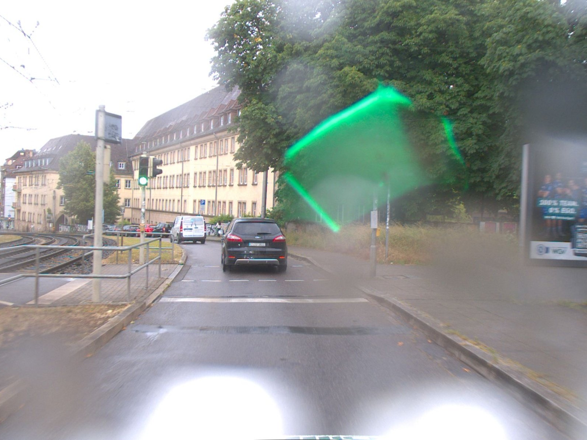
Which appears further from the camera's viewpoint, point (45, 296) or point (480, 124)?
point (480, 124)

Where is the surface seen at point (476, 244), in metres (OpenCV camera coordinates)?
(6.02, 0.78, 19.46)

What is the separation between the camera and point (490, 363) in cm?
579

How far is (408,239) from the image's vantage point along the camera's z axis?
20473 millimetres

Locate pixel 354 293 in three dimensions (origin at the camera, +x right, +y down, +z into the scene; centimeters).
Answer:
(127, 144, 1223)

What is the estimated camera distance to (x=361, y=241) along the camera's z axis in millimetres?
22048

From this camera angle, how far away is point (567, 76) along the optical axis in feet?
69.3

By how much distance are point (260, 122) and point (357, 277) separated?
20537mm

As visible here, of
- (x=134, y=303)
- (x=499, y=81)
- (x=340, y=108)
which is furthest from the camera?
(x=340, y=108)

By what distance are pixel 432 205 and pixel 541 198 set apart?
21.5 meters

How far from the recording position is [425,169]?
118 ft

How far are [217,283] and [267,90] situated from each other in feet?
99.4

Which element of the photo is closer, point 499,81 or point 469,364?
point 469,364

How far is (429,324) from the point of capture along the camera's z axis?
26.1 ft

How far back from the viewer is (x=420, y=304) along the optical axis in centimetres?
948

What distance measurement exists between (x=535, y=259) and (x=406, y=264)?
29.6 ft

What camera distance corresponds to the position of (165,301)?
1059 cm

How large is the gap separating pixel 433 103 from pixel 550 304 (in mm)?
21797

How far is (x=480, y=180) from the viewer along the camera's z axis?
31001mm

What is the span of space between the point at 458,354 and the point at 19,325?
548 cm

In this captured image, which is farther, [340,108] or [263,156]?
[263,156]

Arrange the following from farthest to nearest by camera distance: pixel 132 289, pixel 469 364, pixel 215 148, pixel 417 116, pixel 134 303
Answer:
pixel 215 148
pixel 417 116
pixel 132 289
pixel 134 303
pixel 469 364

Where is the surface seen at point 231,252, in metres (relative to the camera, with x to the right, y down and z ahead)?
(-1.64, 0.81, 15.65)
